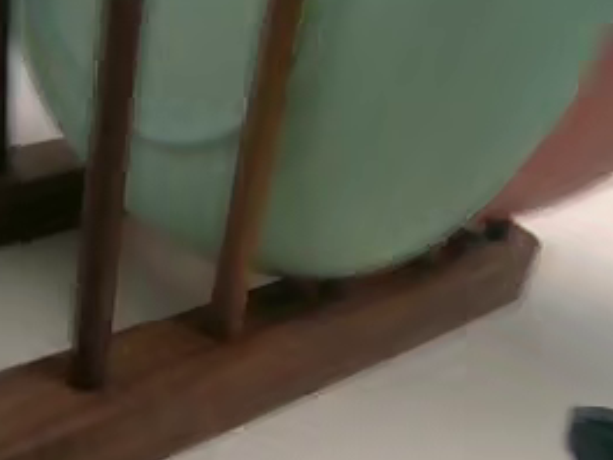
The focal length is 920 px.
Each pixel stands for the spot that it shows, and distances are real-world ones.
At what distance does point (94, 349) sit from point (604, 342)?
16.4 cm

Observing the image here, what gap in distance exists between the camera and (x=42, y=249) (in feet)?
0.858

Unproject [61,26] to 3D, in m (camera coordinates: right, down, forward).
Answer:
(-0.062, -0.051, 0.234)

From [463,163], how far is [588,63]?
2.8cm

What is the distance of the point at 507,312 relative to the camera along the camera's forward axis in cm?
28.4

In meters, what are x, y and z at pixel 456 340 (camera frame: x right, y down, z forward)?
(0.041, 0.032, 0.265)

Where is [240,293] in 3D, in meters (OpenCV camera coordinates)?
(-0.015, 0.014, 0.203)

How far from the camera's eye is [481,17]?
17.4cm

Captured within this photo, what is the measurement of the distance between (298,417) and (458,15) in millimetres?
97

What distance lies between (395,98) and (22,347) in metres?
0.107

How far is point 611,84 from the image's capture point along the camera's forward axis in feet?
0.616

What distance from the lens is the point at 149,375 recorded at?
0.625 feet

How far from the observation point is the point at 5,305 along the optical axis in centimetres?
23.3

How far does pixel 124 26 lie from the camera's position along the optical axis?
15.6 centimetres

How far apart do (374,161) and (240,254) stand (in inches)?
1.33

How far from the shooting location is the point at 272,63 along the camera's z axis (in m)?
0.182

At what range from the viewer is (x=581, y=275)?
315 millimetres

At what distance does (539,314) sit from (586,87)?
118mm
